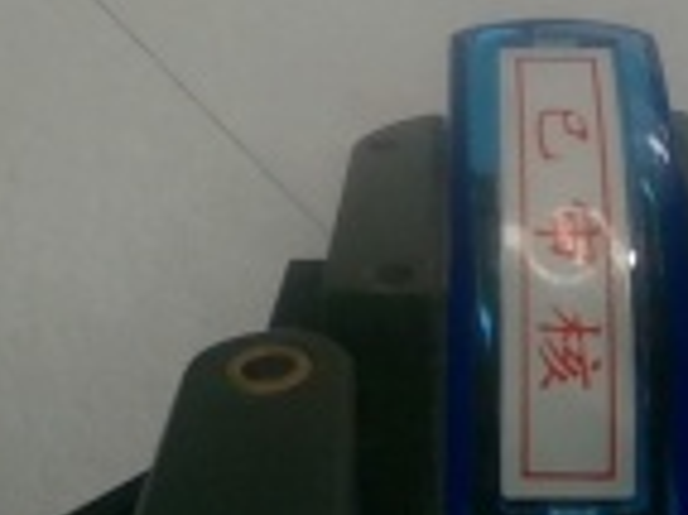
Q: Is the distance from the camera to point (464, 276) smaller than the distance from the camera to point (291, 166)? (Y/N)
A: Y
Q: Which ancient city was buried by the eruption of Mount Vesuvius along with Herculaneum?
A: Pompeii was buried by the eruption in 79 AD.
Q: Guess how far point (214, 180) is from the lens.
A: 16 cm
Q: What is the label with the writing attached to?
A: The label is on a shiny blue object that looks like a stamp.
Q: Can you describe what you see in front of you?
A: I see a shiny blue stamp-like object with a white label bearing red Chinese characters, next to dark gripper parts against a plain pale surface.
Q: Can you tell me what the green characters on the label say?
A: They're red, not green, and read 已审核.
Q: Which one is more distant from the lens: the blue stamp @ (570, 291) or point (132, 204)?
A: Point (132, 204)
